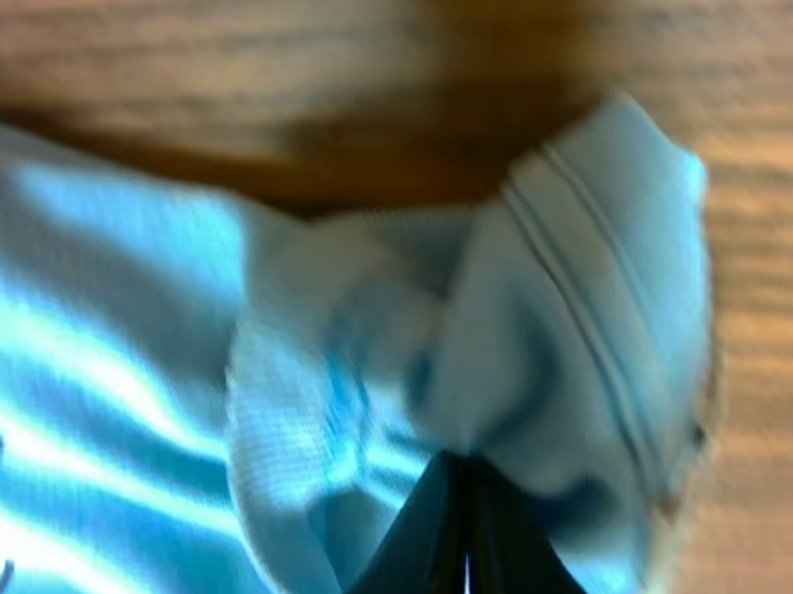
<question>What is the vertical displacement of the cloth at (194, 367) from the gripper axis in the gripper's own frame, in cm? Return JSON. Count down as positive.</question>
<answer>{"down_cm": -1.5}</answer>
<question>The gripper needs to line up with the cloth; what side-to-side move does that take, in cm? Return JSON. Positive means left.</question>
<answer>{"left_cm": 4.6}</answer>
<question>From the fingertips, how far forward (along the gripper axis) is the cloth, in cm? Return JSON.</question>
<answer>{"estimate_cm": 1.1}</answer>
